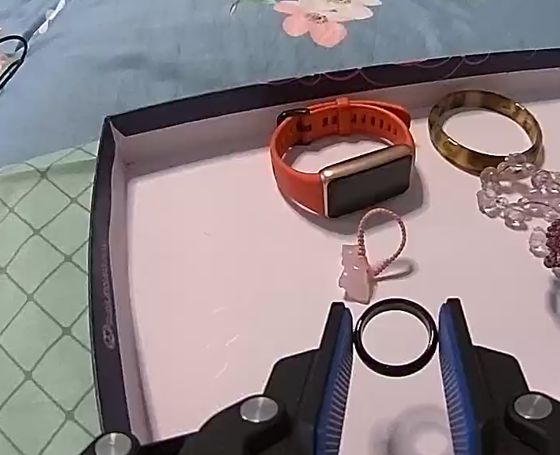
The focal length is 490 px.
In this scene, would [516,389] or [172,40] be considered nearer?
[516,389]

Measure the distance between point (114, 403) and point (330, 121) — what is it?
0.545 feet

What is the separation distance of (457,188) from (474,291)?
5.8 centimetres

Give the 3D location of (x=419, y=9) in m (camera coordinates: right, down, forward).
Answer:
(0.146, -0.242, 0.483)

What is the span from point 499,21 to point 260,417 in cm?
53.3

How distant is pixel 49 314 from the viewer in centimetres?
19.0

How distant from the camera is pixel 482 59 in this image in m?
0.243

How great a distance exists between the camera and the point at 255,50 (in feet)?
1.377

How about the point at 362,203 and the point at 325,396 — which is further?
the point at 362,203

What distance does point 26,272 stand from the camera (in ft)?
0.671

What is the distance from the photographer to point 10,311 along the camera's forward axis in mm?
192

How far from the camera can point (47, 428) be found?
15.8 cm

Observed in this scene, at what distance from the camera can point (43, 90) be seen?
39.8 cm

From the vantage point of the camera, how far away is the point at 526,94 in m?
0.259

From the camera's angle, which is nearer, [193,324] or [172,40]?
[193,324]

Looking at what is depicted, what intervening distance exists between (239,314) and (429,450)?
0.086m

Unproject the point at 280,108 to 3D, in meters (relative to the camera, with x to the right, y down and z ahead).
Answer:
(-0.001, -0.059, 0.239)

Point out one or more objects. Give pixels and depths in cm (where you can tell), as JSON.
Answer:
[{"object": "tortoiseshell bangle", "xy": [487, 137]}, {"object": "clear crystal bracelet", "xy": [515, 192]}, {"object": "thin black ring", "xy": [396, 337]}, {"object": "white-lined tray", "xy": [230, 283], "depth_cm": 19.5}, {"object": "orange smart band", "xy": [345, 157]}]
